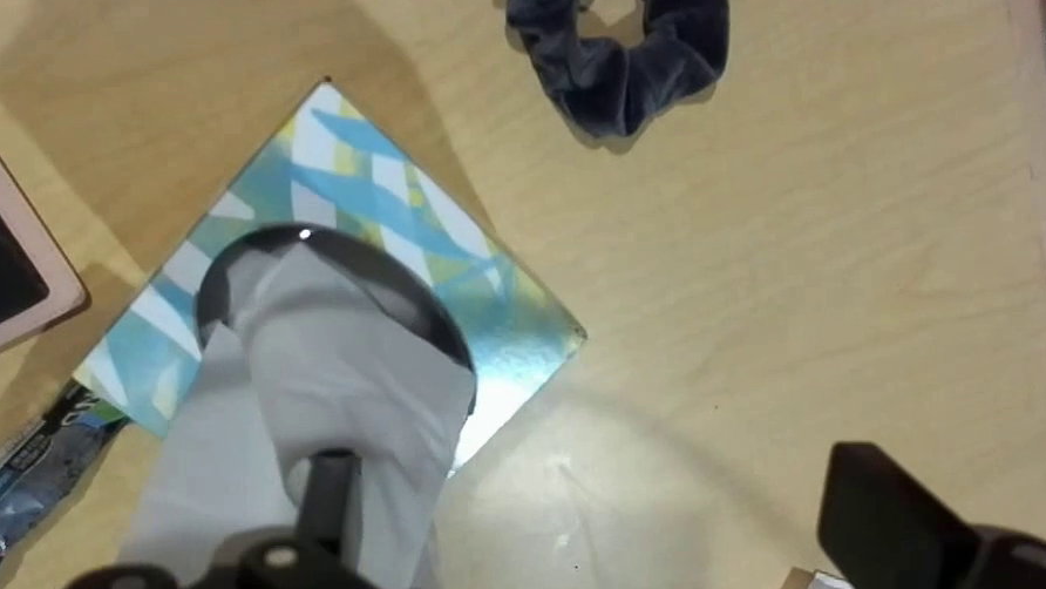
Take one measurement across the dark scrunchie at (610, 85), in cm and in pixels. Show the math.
True size ≈ 8.2 cm
Edge pixels: (529, 53), (727, 53)
Apparent size = 727 - 529 = 198 px
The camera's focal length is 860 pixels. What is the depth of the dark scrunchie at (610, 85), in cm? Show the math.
Distance from the camera = focal length * true size / apparent size = 860 * 8.2 / 198 = 35.6 cm
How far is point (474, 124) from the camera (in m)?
0.366
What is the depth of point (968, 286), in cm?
42.8
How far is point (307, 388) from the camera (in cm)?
19.1
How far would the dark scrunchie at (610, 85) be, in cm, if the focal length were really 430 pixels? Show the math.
Distance from the camera = focal length * true size / apparent size = 430 * 8.2 / 198 = 17.8 cm
